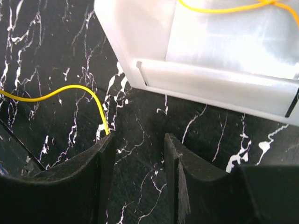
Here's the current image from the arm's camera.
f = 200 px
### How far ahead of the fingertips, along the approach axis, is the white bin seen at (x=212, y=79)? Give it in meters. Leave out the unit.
0.008

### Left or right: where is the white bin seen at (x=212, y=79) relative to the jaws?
right

